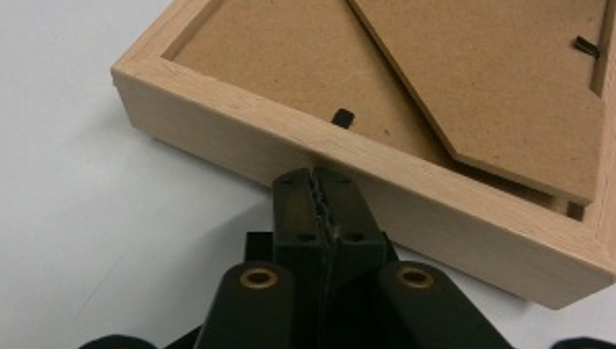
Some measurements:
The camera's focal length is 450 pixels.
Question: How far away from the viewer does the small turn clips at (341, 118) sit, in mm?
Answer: 108 millimeters.

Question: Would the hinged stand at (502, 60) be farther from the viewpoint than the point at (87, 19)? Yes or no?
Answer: No.

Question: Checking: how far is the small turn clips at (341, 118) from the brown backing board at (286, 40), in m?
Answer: 0.031 meters.

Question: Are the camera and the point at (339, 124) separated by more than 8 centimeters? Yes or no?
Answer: Yes.

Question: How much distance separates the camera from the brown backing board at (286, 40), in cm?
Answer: 12.4 centimeters.

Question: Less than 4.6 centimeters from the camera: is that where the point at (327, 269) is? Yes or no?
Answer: No.

